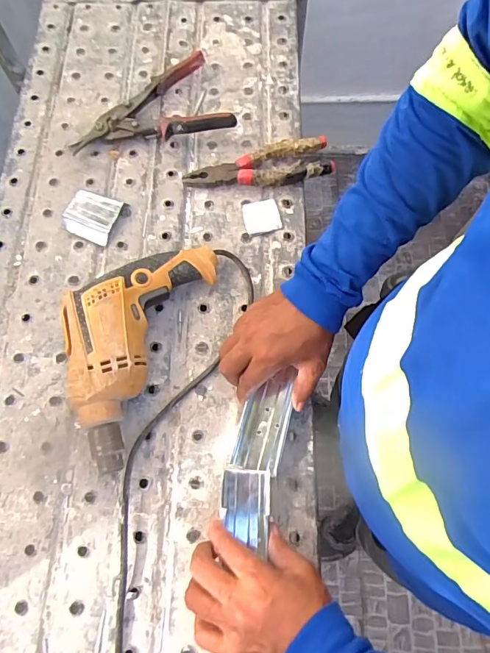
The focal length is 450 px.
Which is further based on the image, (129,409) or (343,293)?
(129,409)

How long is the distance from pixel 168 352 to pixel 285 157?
0.31 metres

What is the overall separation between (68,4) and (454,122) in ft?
2.26

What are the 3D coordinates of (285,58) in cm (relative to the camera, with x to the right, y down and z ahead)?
(6.2, -40.8, 68.0)

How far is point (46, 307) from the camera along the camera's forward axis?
539 mm

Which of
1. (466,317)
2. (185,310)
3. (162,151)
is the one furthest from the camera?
(162,151)

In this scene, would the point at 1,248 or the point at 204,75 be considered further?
the point at 204,75

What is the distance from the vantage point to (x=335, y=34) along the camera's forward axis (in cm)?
122.8

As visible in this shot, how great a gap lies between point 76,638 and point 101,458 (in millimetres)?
165

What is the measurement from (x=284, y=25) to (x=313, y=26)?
61.9cm

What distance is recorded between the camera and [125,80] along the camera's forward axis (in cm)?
67.3

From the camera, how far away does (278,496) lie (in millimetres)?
462

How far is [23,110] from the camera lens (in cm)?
64.5

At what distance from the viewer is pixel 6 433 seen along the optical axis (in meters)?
0.48

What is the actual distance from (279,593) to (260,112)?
0.60 meters

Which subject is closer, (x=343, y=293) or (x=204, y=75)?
(x=343, y=293)

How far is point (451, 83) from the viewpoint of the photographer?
0.33 meters

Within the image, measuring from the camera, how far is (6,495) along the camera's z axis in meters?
0.46

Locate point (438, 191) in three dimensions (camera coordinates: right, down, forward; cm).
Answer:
(16.0, -11.2, 37.0)

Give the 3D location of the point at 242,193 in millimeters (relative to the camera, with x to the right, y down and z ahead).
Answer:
(-3, -177, 593)

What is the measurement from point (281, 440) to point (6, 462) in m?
0.29

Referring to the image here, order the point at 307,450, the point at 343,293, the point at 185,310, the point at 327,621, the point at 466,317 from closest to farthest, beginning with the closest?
the point at 466,317 → the point at 327,621 → the point at 343,293 → the point at 307,450 → the point at 185,310

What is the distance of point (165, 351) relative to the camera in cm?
51.6
